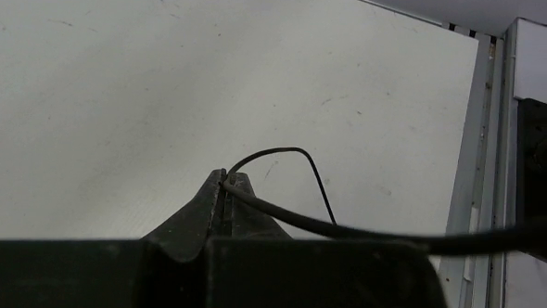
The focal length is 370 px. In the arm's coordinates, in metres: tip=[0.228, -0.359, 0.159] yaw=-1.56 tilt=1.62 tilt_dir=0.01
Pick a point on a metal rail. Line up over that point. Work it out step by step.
Metal rail: at (473, 193)
Going straight down, the gripper lands at: (218, 301)
Offset right in the image ≈ 0.234 m
Offset up in the image ≈ 0.104 m
Image right, in the arm's axes = (cos(yaw), sin(yaw)) = (cos(-1.56), sin(-1.56)) = (0.011, -1.000)
Image up, in the arm's axes = (-sin(yaw), cos(yaw)) = (1.000, 0.011)
Move = offset right * image right + offset up * image up = 0.234 * (0.011, -1.000) + 0.104 * (1.000, 0.011) = (0.107, -0.233) m
New position = tip + move = (0.228, -0.359) + (0.107, -0.233) = (0.335, -0.592) m
Length of the move = sqrt(0.107^2 + (-0.233)^2) = 0.256 m
Already lined up (within 0.02 m)? 0.256 >= 0.02, so no
